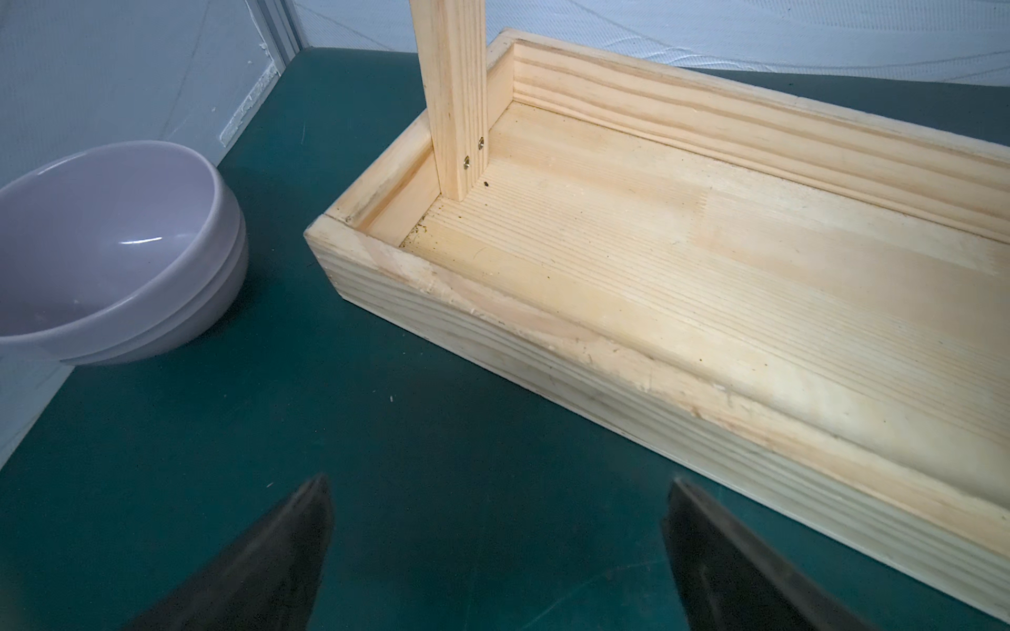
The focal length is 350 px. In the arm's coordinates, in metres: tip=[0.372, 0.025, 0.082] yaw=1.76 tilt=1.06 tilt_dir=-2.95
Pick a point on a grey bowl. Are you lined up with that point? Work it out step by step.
Grey bowl: pixel (124, 255)
Spot straight below the gripper: (499, 525)
Gap right in the picture: about -0.223 m
Gap up in the picture: about 0.128 m
Picture right, in the arm's axes = (cos(yaw), sin(yaw)) = (cos(1.76), sin(1.76)) = (-0.188, 0.982)
Picture up, in the arm's axes = (-sin(yaw), cos(yaw)) = (-0.982, -0.188)
Move = gap right * picture right + gap up * picture up = -0.223 * (-0.188, 0.982) + 0.128 * (-0.982, -0.188) = (-0.084, -0.243) m
New position = tip + move = (0.372, 0.025) + (-0.084, -0.243) = (0.288, -0.218) m
Length of the move = sqrt((-0.084)^2 + (-0.243)^2) = 0.257 m
Lined up (within 0.02 m)? 0.257 >= 0.02, so no
